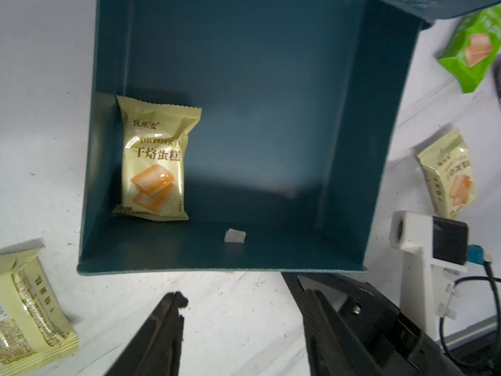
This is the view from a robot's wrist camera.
**Question:** how far up or down should you move the gripper, in its own frame, to line up on the dark blue plastic bottom drawer at pixel (x=230, y=32)?
**Answer:** 8.2 cm up.

**Question:** how far is the pale yellow cookie packet at pixel (x=445, y=160) off the gripper centerline, left or right?
**Answer:** 21.1 cm right.

**Question:** If the gripper moves 30 cm in the direction it points, is it still short of the pale yellow cookie packet at pixel (x=445, y=160), or not? True or false?
**Answer:** False.

